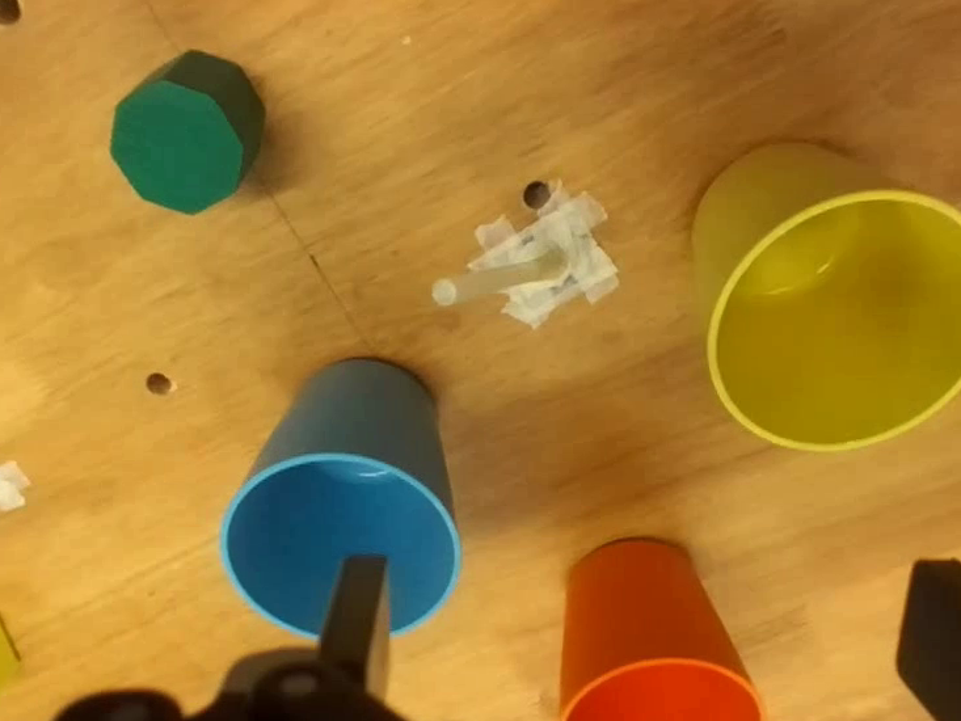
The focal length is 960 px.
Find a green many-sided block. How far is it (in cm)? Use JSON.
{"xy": [192, 116], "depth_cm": 27.6}
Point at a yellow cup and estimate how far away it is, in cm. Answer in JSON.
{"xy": [844, 266], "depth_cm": 33.0}
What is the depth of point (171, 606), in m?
0.436
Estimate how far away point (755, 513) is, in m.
0.401
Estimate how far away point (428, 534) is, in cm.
34.5
